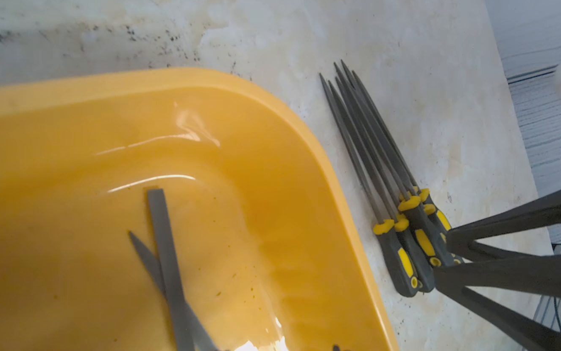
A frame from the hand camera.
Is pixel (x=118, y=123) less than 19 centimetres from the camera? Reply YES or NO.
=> YES
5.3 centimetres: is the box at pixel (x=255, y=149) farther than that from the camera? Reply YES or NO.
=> YES
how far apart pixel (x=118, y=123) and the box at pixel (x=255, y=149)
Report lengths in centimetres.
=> 5.2 centimetres
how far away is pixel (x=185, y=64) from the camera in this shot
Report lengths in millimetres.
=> 153 millimetres
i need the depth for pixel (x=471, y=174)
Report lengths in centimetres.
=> 35.8 centimetres
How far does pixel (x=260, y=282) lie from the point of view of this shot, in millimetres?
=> 149 millimetres
